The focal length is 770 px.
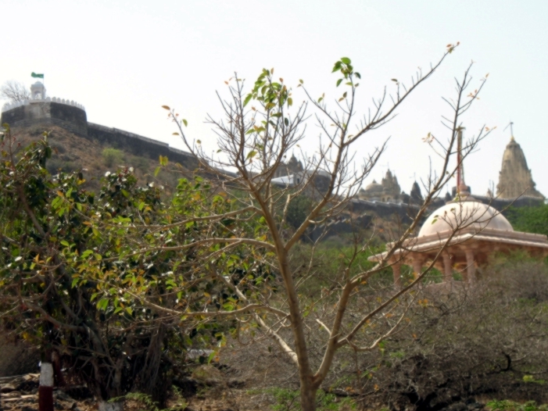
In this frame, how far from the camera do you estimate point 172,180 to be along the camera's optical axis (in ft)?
102

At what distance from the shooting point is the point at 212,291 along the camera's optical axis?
7107mm

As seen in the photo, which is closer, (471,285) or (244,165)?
(244,165)

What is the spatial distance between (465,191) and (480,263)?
2.06 metres

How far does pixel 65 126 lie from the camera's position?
3660 cm

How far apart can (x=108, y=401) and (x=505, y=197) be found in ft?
173

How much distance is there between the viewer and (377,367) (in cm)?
695

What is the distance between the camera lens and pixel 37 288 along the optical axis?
7656 mm

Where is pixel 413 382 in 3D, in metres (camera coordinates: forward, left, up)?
(7.12, -1.30, -1.64)

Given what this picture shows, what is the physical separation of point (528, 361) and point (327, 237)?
1304 inches

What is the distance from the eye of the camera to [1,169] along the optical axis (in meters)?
7.27

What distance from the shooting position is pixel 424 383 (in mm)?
7138

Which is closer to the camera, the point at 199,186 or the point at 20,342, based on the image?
the point at 199,186

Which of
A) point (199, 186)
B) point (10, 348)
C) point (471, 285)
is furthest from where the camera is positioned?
point (10, 348)

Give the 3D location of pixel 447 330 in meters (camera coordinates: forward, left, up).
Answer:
(7.51, -1.70, -1.22)

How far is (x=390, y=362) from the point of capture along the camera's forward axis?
713 centimetres

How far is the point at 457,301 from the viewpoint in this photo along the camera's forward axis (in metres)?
8.04

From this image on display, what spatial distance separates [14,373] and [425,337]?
6.99 m

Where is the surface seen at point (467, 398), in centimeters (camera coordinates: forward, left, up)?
(720, -182, -182)

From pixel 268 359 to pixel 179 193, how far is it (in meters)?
2.18

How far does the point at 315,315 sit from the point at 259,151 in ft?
8.73

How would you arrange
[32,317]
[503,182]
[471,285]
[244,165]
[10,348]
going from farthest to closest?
[503,182], [10,348], [471,285], [32,317], [244,165]

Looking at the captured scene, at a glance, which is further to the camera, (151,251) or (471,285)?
(471,285)
